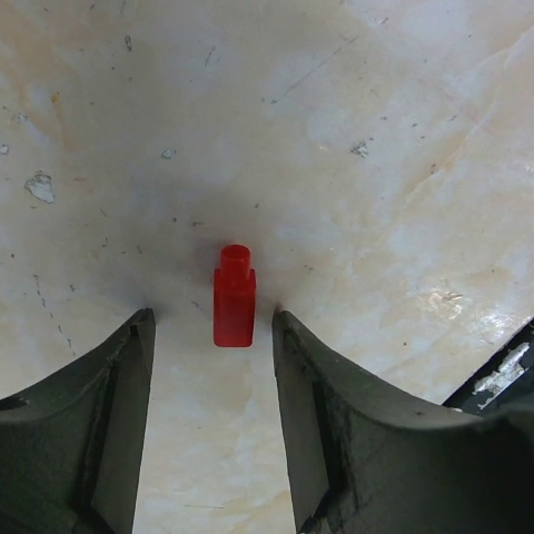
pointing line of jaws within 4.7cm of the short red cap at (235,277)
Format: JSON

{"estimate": true}

